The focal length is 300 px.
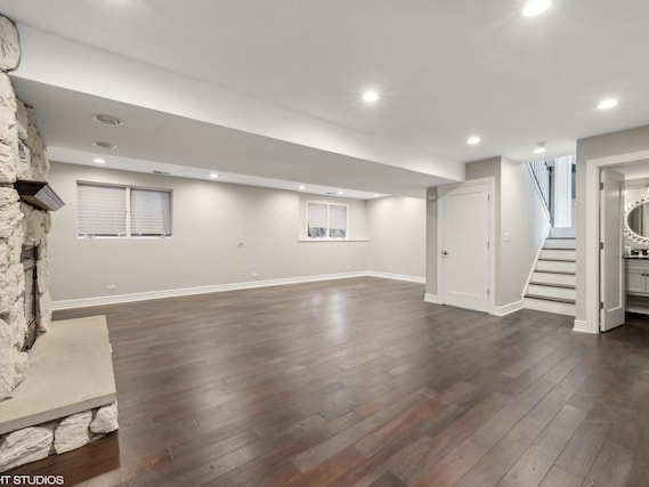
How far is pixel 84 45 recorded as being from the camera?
2.14 meters

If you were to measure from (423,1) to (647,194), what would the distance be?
5451 millimetres

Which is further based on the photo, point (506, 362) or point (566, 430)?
point (506, 362)

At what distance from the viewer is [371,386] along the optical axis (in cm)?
248

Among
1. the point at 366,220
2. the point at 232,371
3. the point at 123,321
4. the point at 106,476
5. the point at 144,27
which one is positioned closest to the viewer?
the point at 106,476

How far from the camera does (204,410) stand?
2.19m

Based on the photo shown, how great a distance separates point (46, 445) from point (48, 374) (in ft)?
1.83

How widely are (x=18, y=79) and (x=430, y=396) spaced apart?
3.52m

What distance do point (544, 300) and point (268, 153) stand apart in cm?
489

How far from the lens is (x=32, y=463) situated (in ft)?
5.63

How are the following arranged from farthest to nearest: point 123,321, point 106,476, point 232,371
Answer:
point 123,321, point 232,371, point 106,476

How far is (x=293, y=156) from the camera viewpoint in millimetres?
3575

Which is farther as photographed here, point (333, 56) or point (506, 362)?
point (506, 362)

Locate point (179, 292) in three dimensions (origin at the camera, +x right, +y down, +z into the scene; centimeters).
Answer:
(-302, 103, 647)

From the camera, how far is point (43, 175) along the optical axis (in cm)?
300

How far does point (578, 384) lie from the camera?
2400 millimetres

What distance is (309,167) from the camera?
4.07 metres

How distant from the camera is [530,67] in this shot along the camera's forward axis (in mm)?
2200

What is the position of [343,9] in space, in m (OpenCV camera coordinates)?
(0.12, -1.33, 1.71)

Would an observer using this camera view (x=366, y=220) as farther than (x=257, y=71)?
Yes

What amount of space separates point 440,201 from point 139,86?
4708 millimetres

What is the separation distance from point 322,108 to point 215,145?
1.18 m

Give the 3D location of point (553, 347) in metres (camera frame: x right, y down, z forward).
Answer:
(2.55, 1.15, 3.22)
